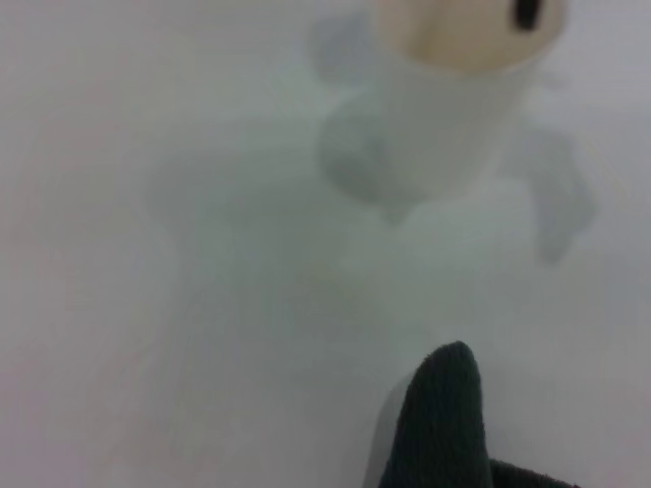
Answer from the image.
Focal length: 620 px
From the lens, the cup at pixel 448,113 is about 22.7 cm away.
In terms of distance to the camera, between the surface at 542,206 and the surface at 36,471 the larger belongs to the surface at 542,206.
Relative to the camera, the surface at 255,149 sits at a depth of 30.4 cm.
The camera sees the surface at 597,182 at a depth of 28.2 cm.
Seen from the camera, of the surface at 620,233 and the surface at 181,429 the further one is the surface at 620,233.
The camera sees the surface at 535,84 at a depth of 31.7 cm.
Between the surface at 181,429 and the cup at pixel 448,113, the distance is 15.3 cm.
